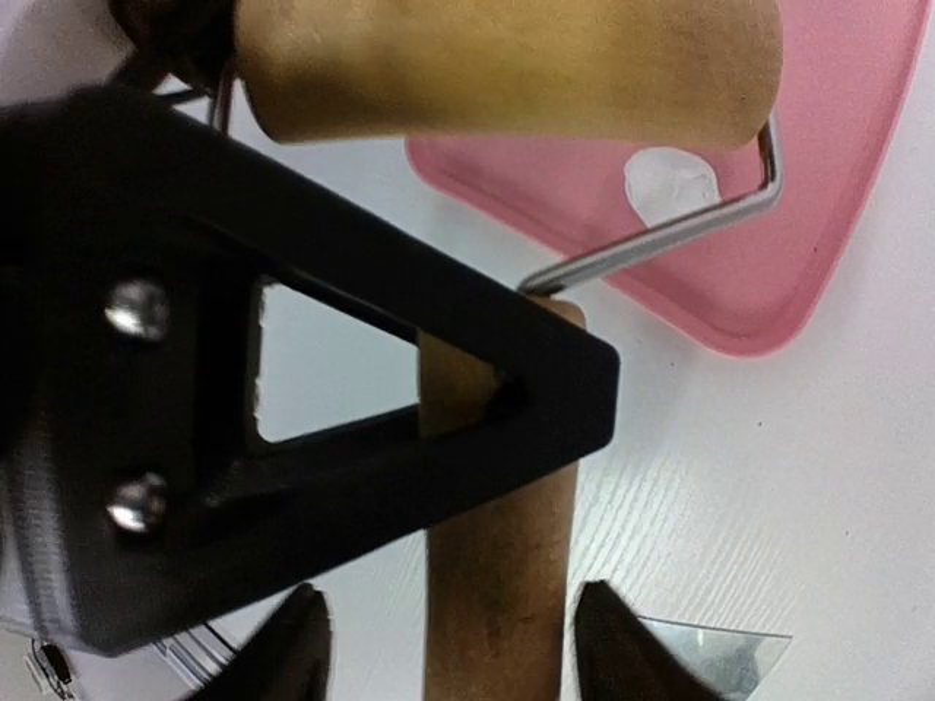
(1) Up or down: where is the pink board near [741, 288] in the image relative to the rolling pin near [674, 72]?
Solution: down
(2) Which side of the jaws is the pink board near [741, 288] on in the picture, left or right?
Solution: right
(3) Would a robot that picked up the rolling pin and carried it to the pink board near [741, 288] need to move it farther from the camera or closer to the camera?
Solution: farther
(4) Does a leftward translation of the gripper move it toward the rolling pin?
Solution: no
